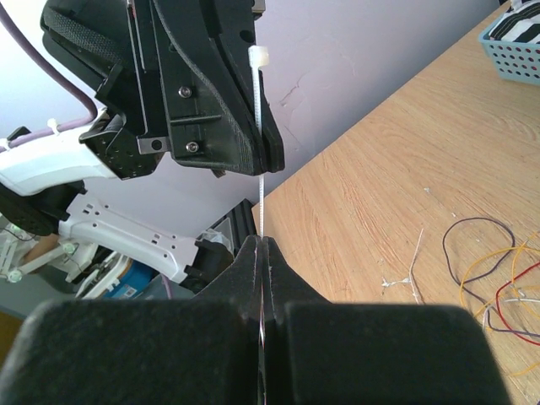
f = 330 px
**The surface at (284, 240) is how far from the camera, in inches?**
That's 26.0 inches.

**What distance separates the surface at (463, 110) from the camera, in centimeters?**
I'd say 55.5 centimeters.

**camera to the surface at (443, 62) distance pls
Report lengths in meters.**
About 0.674 meters from the camera.

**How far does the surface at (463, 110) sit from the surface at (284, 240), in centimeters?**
approx 39.2 centimeters

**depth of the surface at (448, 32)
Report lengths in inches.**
About 28.8 inches from the camera.

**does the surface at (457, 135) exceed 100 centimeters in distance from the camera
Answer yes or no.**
no

